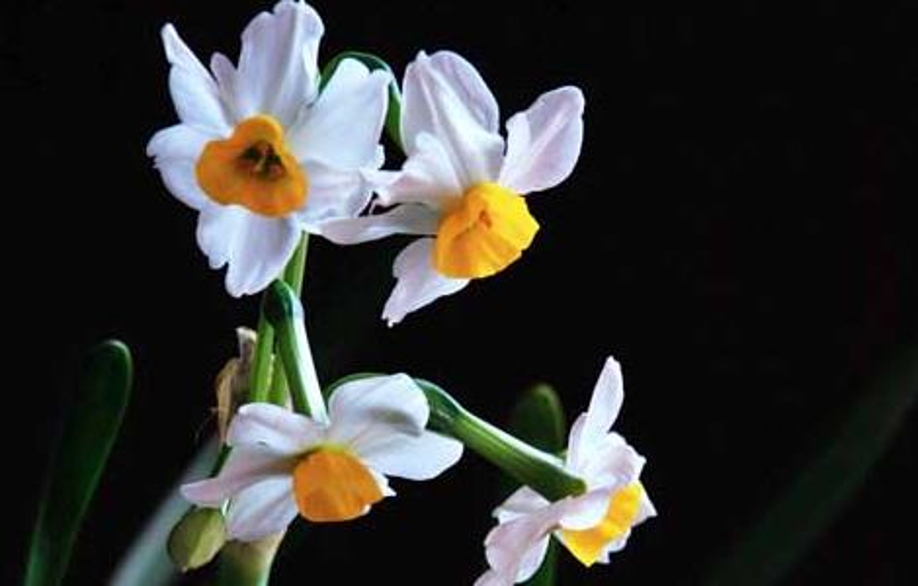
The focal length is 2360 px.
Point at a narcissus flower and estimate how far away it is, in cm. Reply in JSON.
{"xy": [325, 458], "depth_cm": 25.7}
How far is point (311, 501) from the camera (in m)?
0.257
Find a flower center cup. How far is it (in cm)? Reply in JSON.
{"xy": [252, 170], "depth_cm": 25.9}
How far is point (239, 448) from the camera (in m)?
0.256
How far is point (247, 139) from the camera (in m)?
0.262
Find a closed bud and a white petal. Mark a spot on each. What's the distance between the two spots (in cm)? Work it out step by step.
Closed bud: pixel (196, 538), depth ≈ 26.8 cm
White petal: pixel (454, 114), depth ≈ 26.2 cm
Gap across the image ≈ 5.6 cm
Depth gap = 26.8 - 26.2 = 0.6 cm
Distance = √(gap across the image² + depth gap²) = √(5.6² + 0.6²) = 5.6 cm
